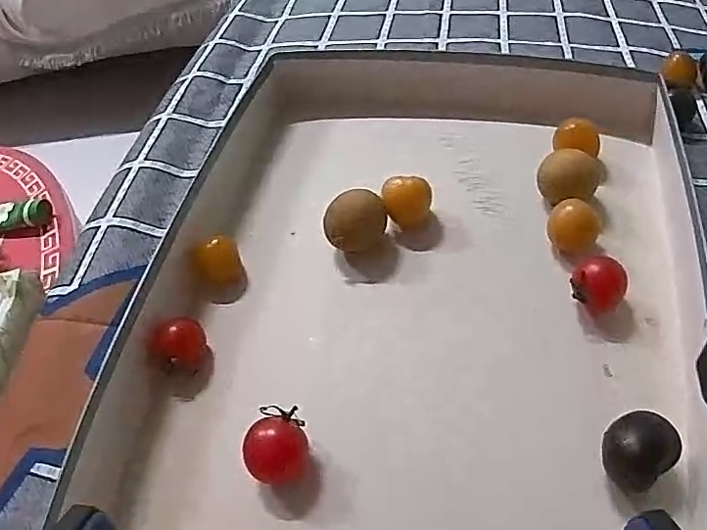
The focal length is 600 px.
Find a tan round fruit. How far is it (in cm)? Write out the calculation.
Pixel: (356, 217)
Endpoints: (323, 221), (387, 221)
Span in pixels = 387 - 323 = 64 px
Real span ≈ 2.6 cm
Distance = focal length · real span / span in pixels = 600 · 2.6 / 64 = 24.4 cm
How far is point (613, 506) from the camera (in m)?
0.184
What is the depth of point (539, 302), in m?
0.230
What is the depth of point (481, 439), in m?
0.203
